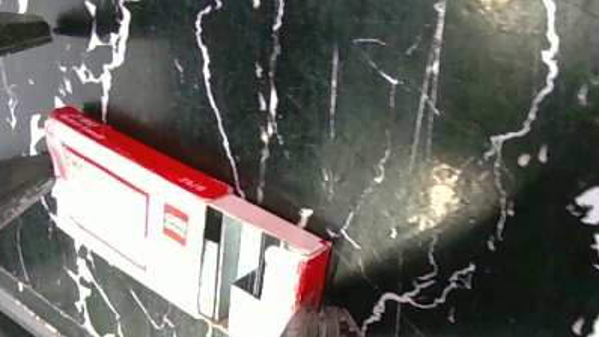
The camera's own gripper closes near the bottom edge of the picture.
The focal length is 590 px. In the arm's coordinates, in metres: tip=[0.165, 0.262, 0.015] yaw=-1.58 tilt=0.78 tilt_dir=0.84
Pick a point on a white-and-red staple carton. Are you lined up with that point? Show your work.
White-and-red staple carton: pixel (232, 264)
Going straight down, the gripper lands at: (335, 316)
Error right in the image ≈ -0.025 m
Error up in the image ≈ 0.012 m
Image right, in the arm's axes = (cos(yaw), sin(yaw)) = (cos(-1.58), sin(-1.58)) = (-0.009, -1.000)
Image up, in the arm's axes = (-sin(yaw), cos(yaw)) = (1.000, -0.009)
Move = error right * image right + error up * image up = -0.025 * (-0.009, -1.000) + 0.012 * (1.000, -0.009) = (0.012, 0.025) m
Target = tip + move = (0.165, 0.262) + (0.012, 0.025) = (0.177, 0.287) m
Distance to move = sqrt(0.012^2 + 0.025^2) = 0.028 m
Lined up (within 0.02 m)? 0.028 >= 0.02, so no
